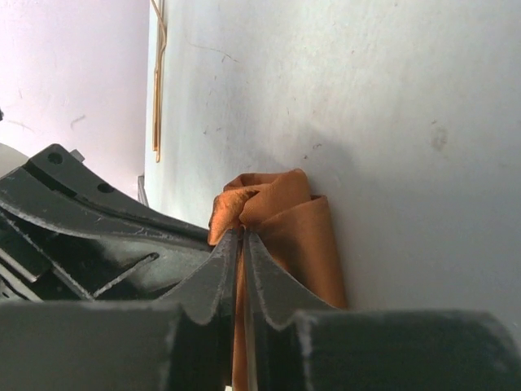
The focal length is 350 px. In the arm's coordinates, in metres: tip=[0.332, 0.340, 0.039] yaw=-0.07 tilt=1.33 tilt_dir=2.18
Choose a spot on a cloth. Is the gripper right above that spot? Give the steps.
Cloth: at (265, 204)
Spot straight below the gripper: (296, 232)
Gap right in the image ≈ 0.012 m, ignoring height (the point only appears left of the landing spot because of the viewpoint)
Gap up in the image ≈ 0.014 m
Image right, in the arm's axes = (cos(yaw), sin(yaw)) = (cos(-0.07), sin(-0.07)) = (0.998, -0.070)
Image up, in the arm's axes = (-sin(yaw), cos(yaw)) = (0.070, 0.998)
Move = gap right × image right + gap up × image up = 0.012 × (0.998, -0.070) + 0.014 × (0.070, 0.998) = (0.013, 0.013) m
Target = tip + move = (0.332, 0.340) + (0.013, 0.013) = (0.345, 0.353) m
Distance to move = √(0.013² + 0.013²) = 0.018 m
Lined up (within 0.02 m)? 0.018 < 0.02, so yes
